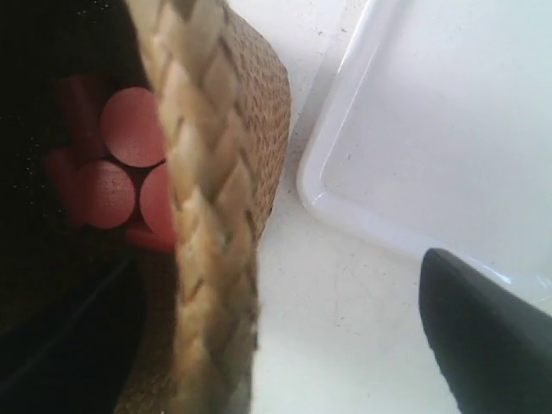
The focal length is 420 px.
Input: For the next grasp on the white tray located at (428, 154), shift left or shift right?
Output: right
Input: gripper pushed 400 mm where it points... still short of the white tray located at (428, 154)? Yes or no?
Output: No.
